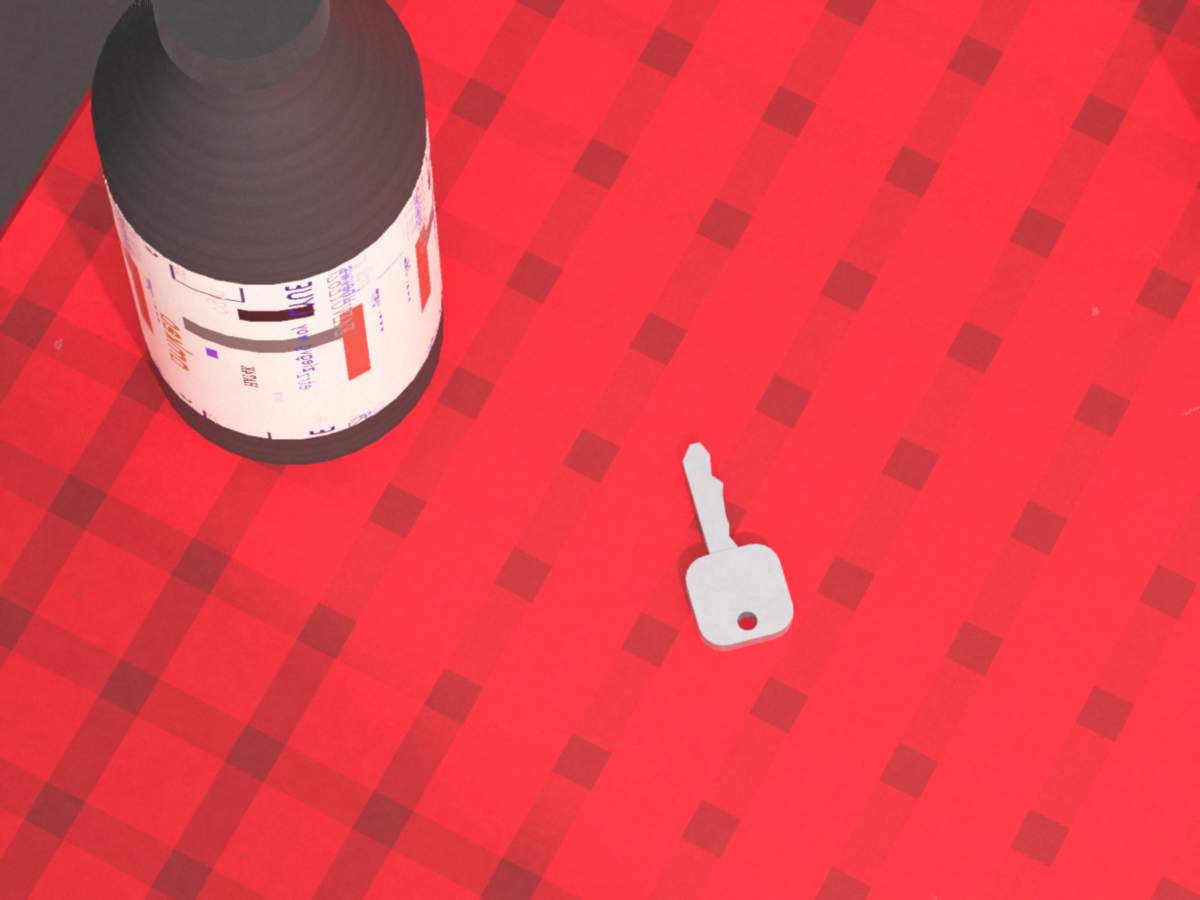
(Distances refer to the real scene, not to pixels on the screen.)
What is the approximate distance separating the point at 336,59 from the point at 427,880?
17.5cm

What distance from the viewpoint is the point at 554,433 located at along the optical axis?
93.2 centimetres

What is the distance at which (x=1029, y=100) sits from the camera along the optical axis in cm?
95.8

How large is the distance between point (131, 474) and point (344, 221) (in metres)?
0.121

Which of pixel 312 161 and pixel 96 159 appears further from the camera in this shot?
pixel 96 159

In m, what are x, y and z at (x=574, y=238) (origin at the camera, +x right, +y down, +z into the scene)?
(-0.005, -0.043, 0.947)

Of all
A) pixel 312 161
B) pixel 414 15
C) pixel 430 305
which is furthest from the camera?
pixel 414 15

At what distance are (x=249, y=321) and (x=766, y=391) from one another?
0.125 meters

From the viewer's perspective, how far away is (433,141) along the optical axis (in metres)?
0.955

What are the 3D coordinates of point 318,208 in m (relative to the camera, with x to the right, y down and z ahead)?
(-0.050, -0.043, 0.824)

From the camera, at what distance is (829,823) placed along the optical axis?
0.904 meters

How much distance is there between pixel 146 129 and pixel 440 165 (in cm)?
14.1

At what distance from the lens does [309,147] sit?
0.816 m

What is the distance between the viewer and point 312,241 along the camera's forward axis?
0.828 meters

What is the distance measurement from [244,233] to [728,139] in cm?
16.0

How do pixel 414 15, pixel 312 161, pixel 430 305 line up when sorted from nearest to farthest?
pixel 312 161
pixel 430 305
pixel 414 15

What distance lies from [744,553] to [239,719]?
0.104 meters

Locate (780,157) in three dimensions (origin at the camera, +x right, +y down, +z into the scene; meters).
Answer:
(0.037, -0.060, 0.953)

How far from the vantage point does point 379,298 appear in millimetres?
869

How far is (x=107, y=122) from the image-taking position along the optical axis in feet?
2.725

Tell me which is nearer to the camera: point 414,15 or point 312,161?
point 312,161

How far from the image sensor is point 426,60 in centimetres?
96.1
